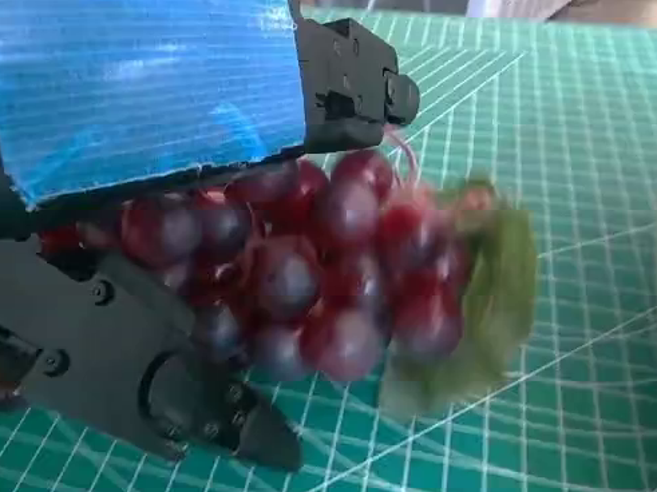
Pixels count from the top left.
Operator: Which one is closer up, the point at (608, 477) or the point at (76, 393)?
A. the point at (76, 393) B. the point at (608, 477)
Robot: A. the point at (76, 393)
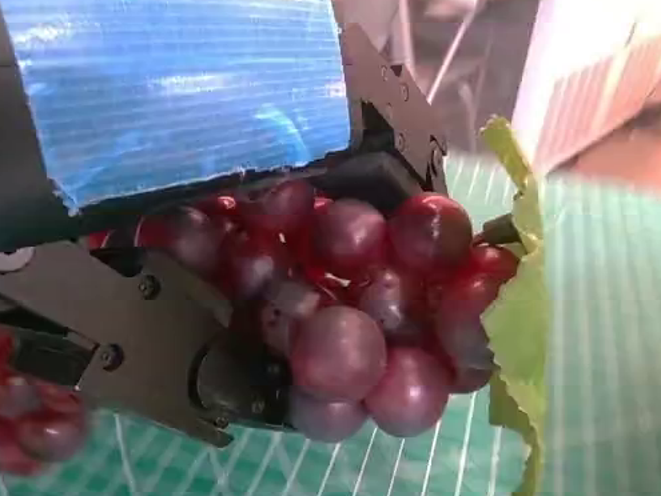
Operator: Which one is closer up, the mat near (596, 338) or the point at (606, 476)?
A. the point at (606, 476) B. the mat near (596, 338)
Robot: A. the point at (606, 476)
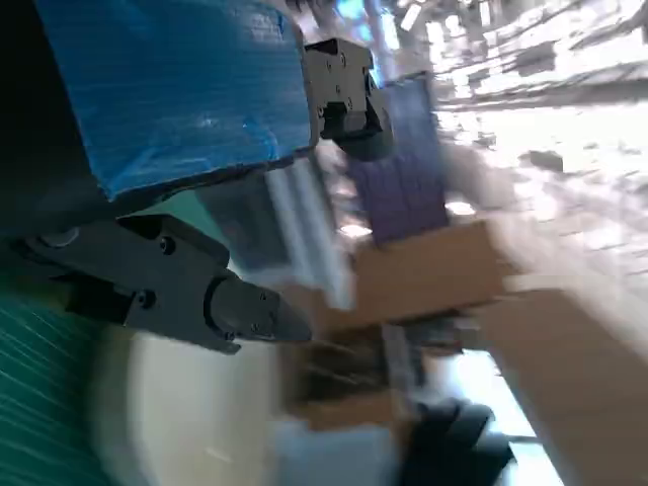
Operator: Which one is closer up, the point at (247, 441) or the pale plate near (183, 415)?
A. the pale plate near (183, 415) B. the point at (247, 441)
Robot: A. the pale plate near (183, 415)
